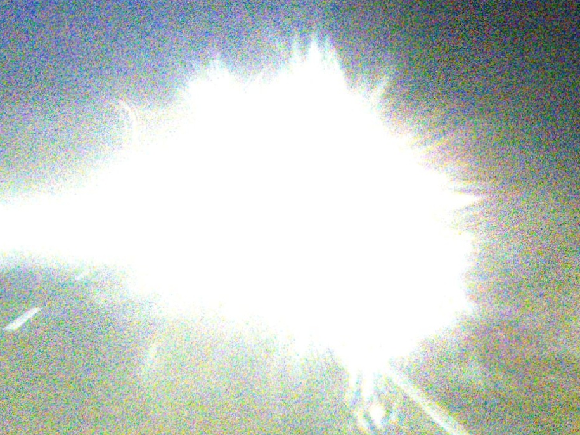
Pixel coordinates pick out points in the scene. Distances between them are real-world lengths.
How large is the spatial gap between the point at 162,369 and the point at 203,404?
2.86 m

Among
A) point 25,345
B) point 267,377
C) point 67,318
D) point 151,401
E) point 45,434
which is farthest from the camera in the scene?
point 67,318

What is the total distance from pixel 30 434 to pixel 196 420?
1.23 meters

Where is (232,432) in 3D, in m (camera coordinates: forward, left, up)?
(13.51, 0.36, -1.33)

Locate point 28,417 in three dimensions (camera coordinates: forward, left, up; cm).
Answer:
(1418, 171, -130)

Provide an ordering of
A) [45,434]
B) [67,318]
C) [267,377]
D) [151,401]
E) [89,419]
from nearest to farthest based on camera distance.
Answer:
1. [45,434]
2. [89,419]
3. [151,401]
4. [267,377]
5. [67,318]

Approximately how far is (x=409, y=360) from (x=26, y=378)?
353 cm

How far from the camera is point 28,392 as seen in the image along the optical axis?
16.0 meters

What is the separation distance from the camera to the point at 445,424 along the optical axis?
14.0 metres

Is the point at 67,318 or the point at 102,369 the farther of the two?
the point at 67,318

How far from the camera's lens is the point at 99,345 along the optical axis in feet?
67.7

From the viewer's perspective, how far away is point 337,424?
1403cm

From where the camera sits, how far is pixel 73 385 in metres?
16.4

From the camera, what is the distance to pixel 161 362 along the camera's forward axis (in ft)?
62.2

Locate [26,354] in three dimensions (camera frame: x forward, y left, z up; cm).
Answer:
(1962, 239, -123)

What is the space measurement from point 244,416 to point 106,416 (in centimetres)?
91

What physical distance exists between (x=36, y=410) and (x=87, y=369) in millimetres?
3237

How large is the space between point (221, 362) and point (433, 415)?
4621 millimetres

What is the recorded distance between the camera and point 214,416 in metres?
14.1

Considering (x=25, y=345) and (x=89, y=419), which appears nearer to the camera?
(x=89, y=419)

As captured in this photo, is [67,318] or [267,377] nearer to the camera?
[267,377]

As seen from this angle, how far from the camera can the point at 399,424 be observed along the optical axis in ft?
45.9

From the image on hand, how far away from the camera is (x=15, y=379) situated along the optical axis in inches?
652
